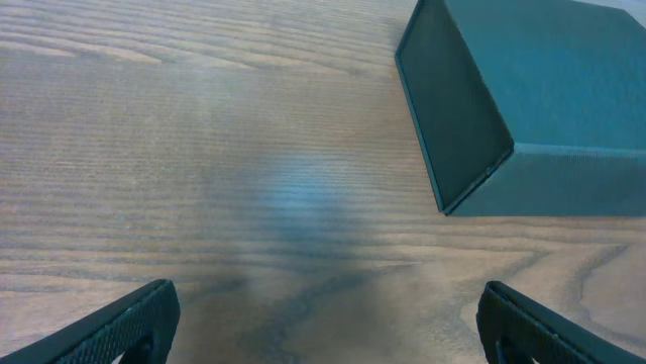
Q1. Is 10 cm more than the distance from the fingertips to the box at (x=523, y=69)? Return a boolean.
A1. False

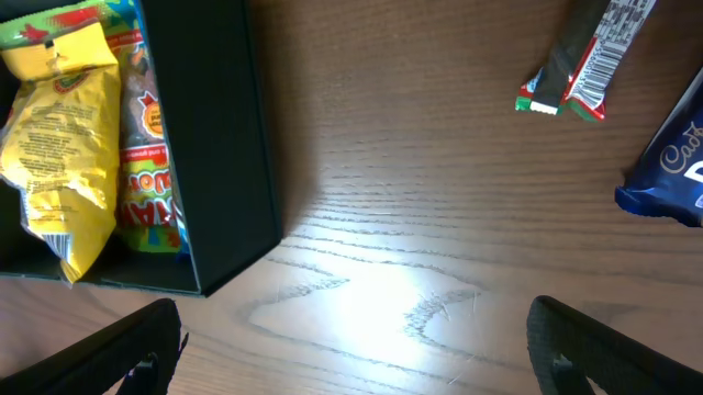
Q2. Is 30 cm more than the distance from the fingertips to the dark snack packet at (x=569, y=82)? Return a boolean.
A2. True

